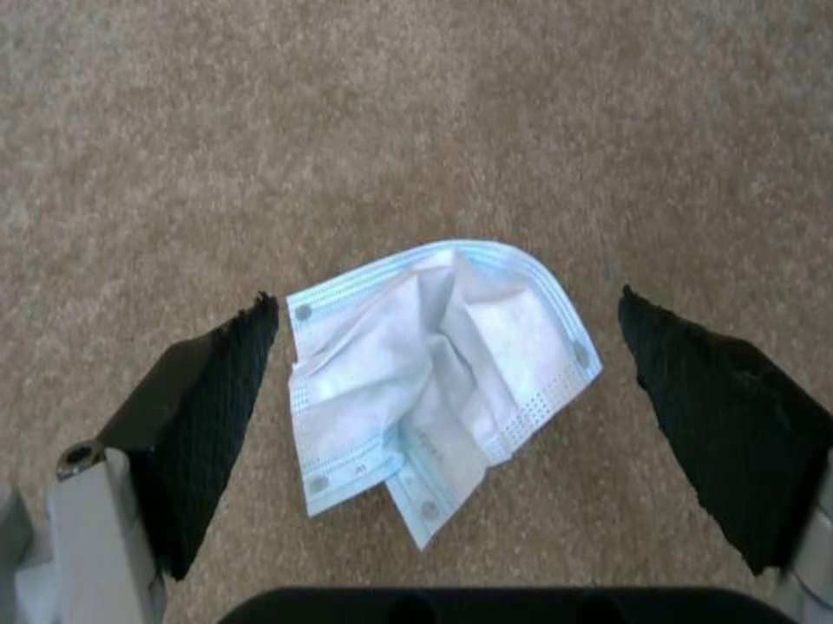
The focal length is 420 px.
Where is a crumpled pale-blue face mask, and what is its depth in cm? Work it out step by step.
Pixel: (434, 373)
Edges: (295, 444), (586, 333)
Span in the image = sqrt((586 - 295)^2 + (444 - 333)^2) = 311 px
True span ≈ 12.1 cm
Depth = focal length * true span / span in the image = 420 * 12.1 / 311 = 16.3 cm
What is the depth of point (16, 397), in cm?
19.5
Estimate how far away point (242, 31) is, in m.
0.263
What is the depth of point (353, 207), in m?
0.225
